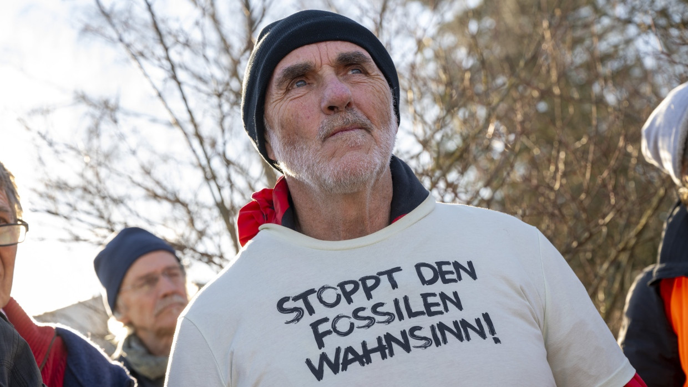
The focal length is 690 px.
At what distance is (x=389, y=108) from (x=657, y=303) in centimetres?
148

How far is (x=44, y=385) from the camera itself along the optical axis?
2.09 m

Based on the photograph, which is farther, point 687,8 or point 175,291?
point 687,8

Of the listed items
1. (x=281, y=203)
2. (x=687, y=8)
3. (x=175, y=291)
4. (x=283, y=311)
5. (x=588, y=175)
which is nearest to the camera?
(x=283, y=311)

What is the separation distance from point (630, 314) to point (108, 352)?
4.23m

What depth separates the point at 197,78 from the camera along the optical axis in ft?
15.3

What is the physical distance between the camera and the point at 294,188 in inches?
103

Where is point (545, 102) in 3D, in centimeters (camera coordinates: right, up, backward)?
(296, 135, -1010)

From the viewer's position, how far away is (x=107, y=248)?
4195mm

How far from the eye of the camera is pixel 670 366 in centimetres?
289

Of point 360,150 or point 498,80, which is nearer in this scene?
point 360,150

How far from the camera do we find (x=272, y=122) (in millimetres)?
2611

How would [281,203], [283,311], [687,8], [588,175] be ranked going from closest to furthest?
[283,311], [281,203], [588,175], [687,8]

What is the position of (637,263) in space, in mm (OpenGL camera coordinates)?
(3888, -929, -9070)

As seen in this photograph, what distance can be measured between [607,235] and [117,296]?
420cm

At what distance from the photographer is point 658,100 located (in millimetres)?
5504

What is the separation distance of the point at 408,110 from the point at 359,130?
2887mm

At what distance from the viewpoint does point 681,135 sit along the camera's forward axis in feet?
10.2

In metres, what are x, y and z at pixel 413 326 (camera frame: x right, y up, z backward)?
(0.21, -0.39, -2.02)

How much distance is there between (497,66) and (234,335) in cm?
640

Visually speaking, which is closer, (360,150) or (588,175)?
(360,150)

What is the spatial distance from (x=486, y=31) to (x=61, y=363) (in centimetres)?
875

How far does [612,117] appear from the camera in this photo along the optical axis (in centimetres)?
557
